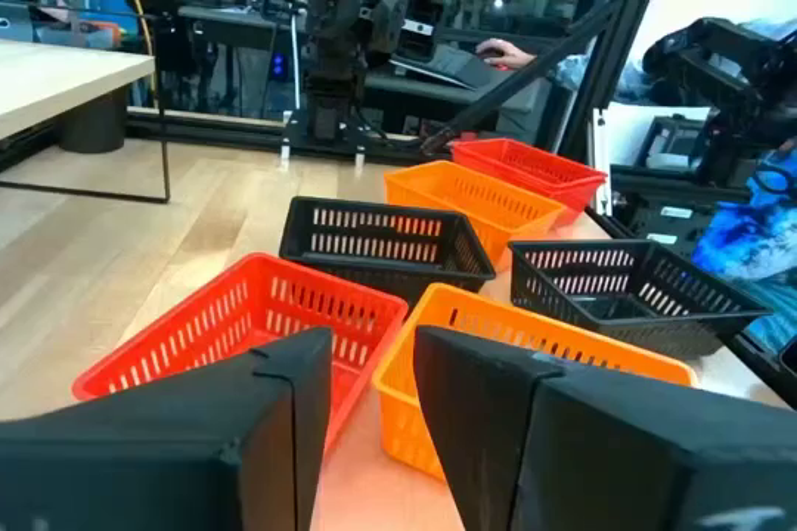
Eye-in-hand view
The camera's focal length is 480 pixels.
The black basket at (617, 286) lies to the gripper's right.
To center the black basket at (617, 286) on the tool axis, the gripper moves 26.4 cm to the right and 11.5 cm down.
